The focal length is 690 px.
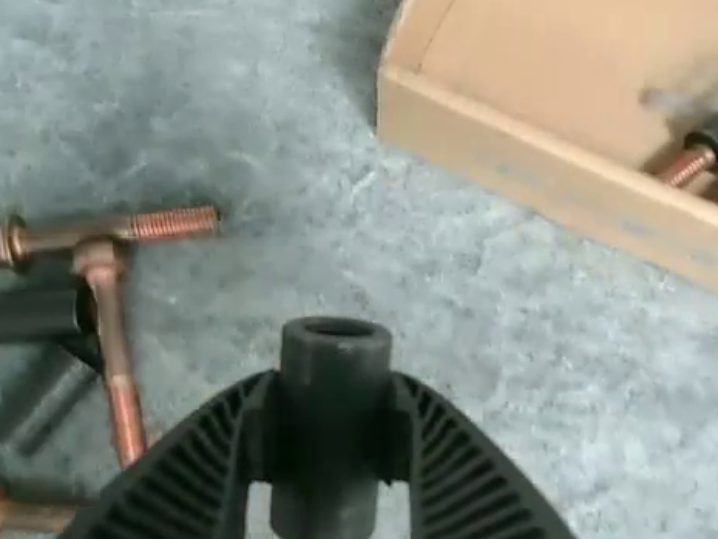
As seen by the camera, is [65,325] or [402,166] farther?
[402,166]

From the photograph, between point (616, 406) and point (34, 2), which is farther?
point (34, 2)

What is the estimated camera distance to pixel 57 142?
246 millimetres

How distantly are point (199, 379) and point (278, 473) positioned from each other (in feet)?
0.380

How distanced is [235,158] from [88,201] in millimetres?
52

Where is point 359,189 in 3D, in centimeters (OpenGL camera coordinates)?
(0.0, 2.8, -24.2)

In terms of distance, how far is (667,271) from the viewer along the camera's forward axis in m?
0.234

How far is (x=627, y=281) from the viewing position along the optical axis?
23.4cm

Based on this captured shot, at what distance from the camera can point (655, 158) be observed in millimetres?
244

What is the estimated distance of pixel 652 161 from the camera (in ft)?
0.799

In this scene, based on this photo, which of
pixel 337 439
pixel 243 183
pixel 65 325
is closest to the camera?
pixel 337 439

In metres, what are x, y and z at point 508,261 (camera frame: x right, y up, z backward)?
(0.051, 0.003, -0.236)

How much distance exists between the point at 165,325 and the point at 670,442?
16.7 centimetres

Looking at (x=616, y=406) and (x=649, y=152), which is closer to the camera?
(x=616, y=406)

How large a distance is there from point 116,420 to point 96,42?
0.137 m

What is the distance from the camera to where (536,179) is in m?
0.216

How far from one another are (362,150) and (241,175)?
0.142 ft

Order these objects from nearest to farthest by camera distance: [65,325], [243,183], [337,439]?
[337,439]
[65,325]
[243,183]

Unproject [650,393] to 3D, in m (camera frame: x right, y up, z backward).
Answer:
(0.094, -0.040, -0.225)

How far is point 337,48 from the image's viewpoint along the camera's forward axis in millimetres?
255

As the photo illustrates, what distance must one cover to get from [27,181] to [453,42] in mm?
159

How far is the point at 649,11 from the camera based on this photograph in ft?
0.844

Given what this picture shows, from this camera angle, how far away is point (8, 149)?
0.806 ft
